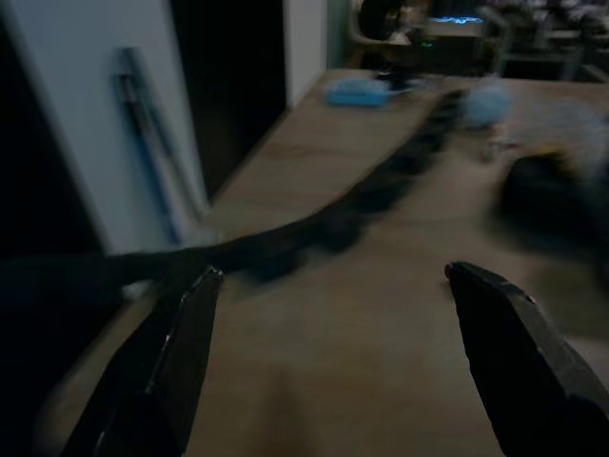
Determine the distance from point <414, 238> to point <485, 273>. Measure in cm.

18.0 cm.

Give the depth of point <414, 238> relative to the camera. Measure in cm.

27.3 cm.

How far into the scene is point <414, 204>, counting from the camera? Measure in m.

0.309 m.

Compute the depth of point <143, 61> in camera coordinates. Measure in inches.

28.4 in.

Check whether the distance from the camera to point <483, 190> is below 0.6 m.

Yep.

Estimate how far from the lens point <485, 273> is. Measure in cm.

9.5 cm.

